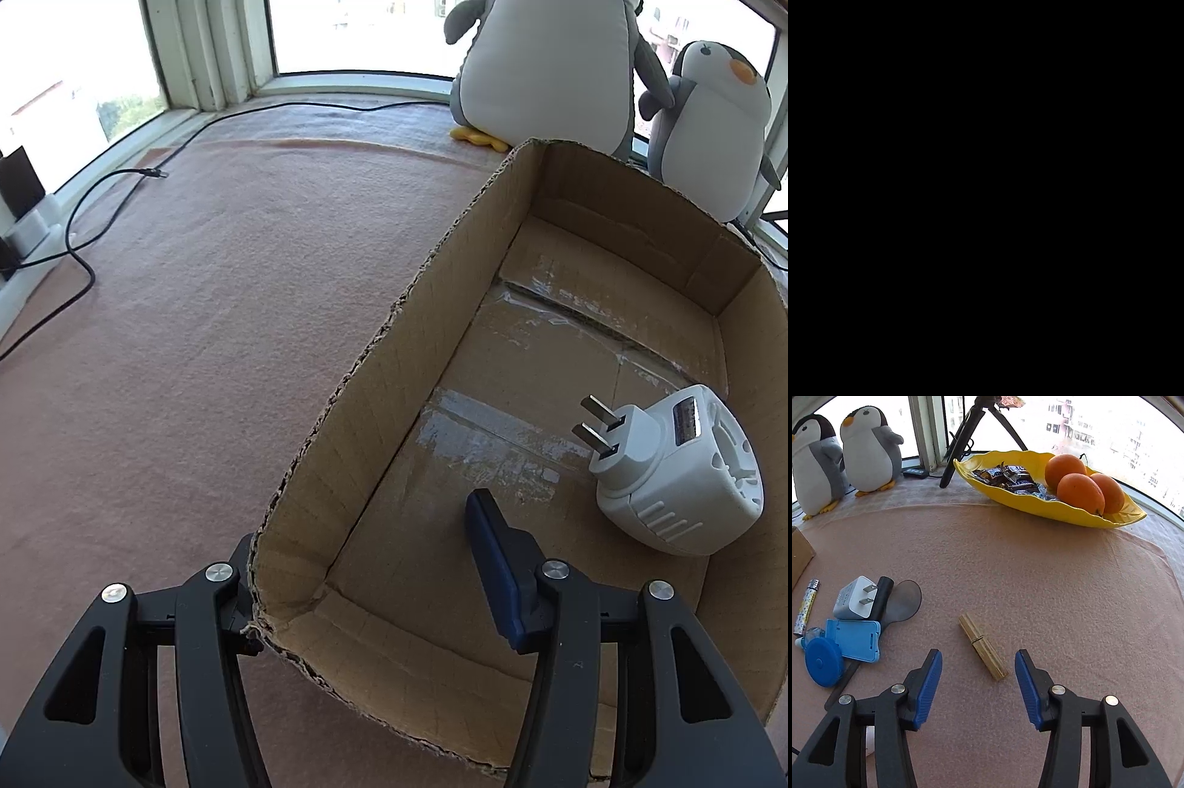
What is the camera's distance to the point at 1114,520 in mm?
230

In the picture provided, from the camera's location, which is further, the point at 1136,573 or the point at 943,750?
the point at 1136,573

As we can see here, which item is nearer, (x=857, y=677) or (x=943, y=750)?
(x=943, y=750)

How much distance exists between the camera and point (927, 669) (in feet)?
0.288

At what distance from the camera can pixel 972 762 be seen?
9.7 cm

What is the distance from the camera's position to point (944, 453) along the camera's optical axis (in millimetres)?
326

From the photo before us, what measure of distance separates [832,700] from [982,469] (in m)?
0.370

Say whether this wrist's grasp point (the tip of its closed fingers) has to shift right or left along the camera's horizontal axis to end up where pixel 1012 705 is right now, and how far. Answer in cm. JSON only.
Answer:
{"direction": "right", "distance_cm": 2.6}

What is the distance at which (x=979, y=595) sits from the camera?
0.565 feet

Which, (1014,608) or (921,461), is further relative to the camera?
(921,461)

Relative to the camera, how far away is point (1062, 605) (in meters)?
0.168

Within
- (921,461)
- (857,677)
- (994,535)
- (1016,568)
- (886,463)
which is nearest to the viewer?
(857,677)

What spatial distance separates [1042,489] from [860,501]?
0.351 meters

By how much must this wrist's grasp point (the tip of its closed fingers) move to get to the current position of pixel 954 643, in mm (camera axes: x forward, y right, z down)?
(22, -22, -4)

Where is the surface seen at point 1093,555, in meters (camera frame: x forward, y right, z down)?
(0.205, 0.132, -0.048)

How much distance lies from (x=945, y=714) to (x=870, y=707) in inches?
2.95

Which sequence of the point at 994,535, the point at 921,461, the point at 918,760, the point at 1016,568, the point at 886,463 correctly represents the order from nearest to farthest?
1. the point at 918,760
2. the point at 1016,568
3. the point at 994,535
4. the point at 886,463
5. the point at 921,461

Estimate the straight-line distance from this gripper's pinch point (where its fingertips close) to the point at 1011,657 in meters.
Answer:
0.031

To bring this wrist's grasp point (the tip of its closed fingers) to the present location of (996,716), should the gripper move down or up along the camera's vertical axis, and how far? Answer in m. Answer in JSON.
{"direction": "down", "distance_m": 0.047}

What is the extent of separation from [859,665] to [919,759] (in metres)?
0.099

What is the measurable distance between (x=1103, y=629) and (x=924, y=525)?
0.795ft

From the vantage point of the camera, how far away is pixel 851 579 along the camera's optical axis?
0.182 meters

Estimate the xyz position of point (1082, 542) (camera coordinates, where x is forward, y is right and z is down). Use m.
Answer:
(0.216, 0.123, -0.066)

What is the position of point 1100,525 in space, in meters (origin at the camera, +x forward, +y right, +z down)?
(0.195, 0.144, -0.086)

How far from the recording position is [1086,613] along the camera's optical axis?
16.4 cm

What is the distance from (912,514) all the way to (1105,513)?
296 millimetres

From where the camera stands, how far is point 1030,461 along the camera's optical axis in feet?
0.922
